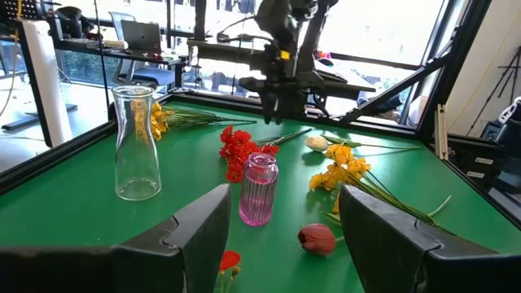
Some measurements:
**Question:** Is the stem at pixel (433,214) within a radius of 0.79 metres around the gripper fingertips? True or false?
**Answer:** true

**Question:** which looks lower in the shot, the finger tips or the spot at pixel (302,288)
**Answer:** the spot at pixel (302,288)

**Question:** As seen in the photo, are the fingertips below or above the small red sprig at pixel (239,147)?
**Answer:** below

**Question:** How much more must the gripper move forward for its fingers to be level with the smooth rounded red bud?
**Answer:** 0.155 metres

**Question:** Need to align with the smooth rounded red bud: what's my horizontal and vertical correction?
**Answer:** 0.050 metres right / 0.143 metres down

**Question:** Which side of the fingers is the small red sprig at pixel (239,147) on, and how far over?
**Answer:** 0.049 metres left

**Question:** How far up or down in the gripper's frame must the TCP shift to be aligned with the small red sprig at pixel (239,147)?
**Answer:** 0.089 metres down

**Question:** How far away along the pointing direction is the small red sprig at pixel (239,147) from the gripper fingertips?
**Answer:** 0.308 metres

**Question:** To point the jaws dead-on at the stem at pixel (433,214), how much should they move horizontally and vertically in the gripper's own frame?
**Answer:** 0.258 metres right / 0.182 metres down

